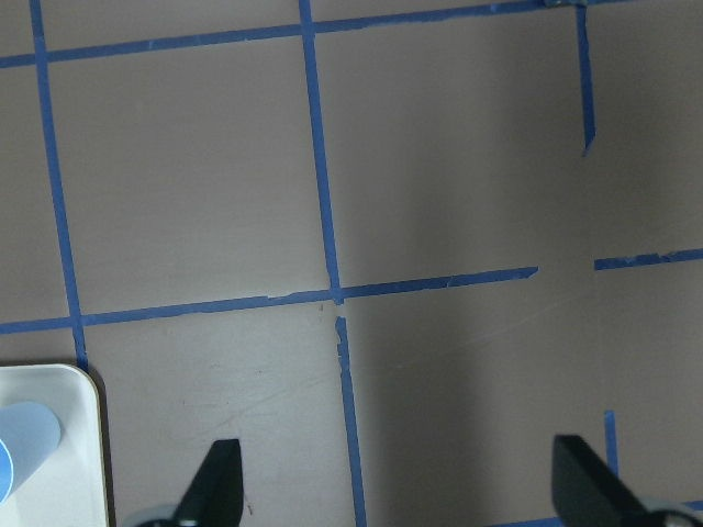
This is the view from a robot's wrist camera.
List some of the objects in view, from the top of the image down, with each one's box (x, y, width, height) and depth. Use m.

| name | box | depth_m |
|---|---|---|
| white tray | [0, 365, 109, 162] | 0.475 |
| light blue cup | [0, 402, 60, 102] | 0.426 |

